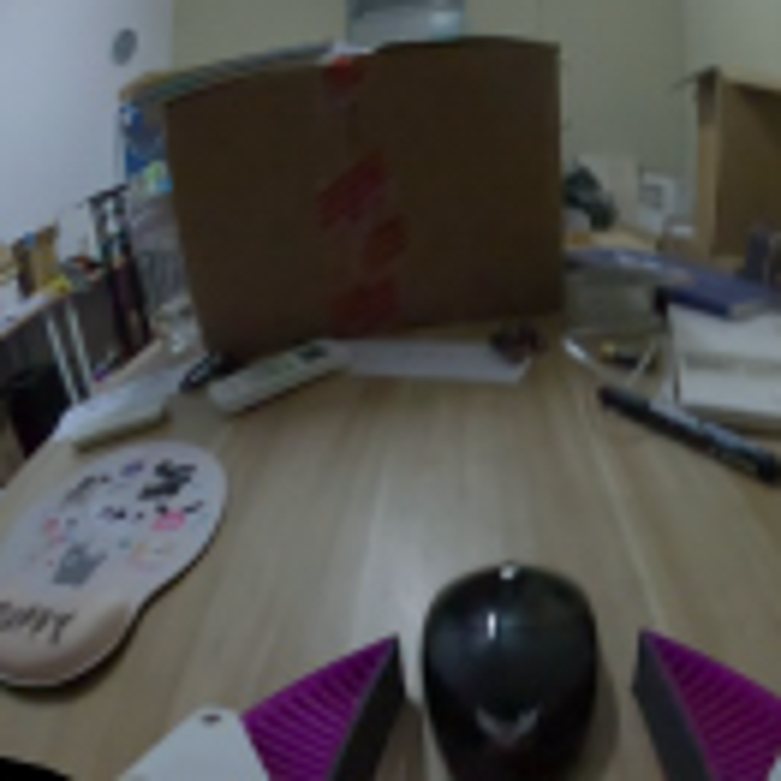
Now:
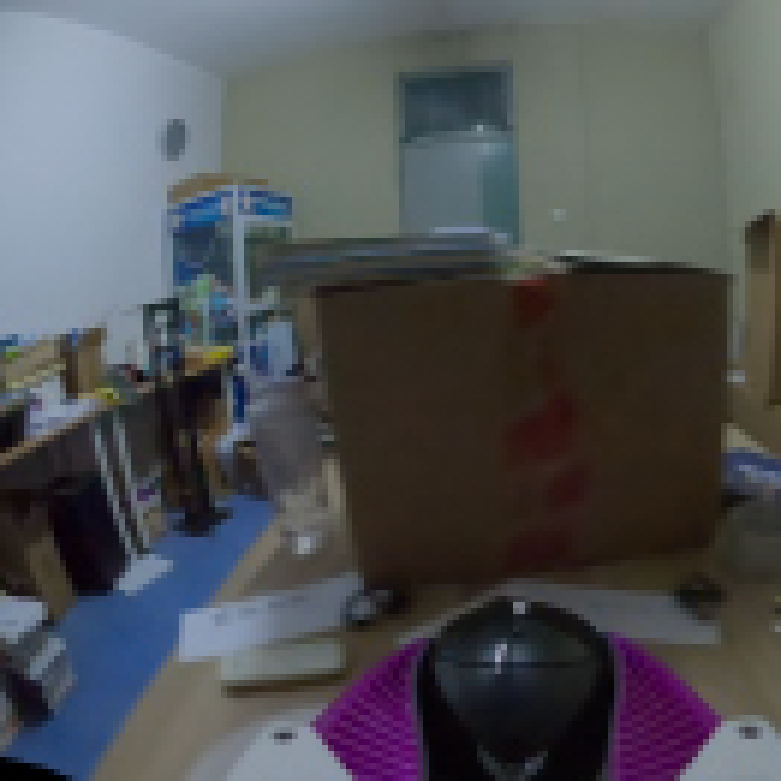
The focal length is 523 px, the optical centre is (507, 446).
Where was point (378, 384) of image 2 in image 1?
[211, 166]
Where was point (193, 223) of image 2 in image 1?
[143, 117]
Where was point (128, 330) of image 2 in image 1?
[80, 225]
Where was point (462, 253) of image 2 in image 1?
[293, 54]
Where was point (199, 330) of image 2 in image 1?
[149, 215]
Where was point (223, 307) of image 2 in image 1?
hidden
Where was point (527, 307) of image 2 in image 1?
[337, 80]
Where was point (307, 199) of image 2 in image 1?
hidden
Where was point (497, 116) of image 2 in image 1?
out of view
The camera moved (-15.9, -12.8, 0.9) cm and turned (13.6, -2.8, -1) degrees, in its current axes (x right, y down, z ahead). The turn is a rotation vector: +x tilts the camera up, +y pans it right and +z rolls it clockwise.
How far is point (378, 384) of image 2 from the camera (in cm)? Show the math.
Match in image 1: (211, 166)
Lens distortion: too large to triangulate
Estimated depth ≈ 47.4 cm
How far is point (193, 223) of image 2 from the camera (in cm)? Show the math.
Match in image 1: (143, 117)
Lens distortion: too large to triangulate
Estimated depth ≈ 285.9 cm
